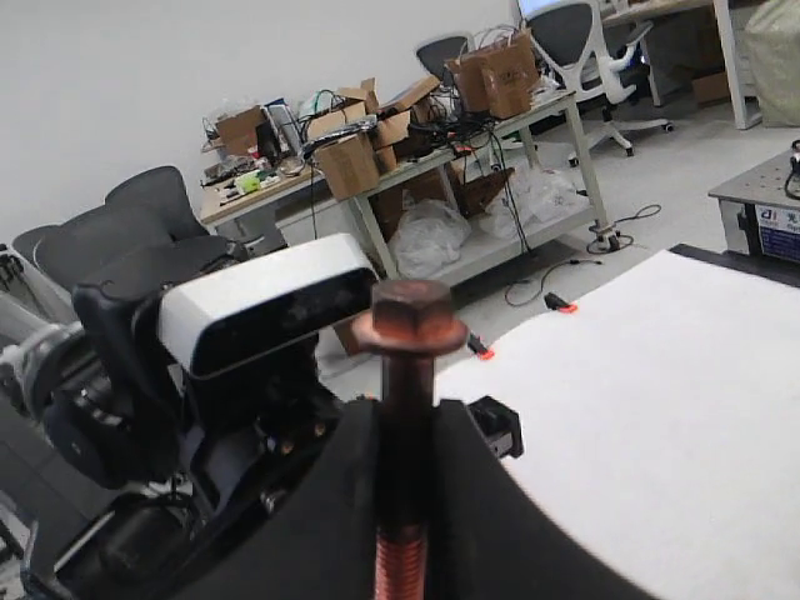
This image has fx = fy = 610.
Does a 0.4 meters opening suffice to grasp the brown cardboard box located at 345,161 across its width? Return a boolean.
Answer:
true
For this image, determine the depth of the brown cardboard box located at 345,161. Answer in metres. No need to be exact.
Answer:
2.2 meters
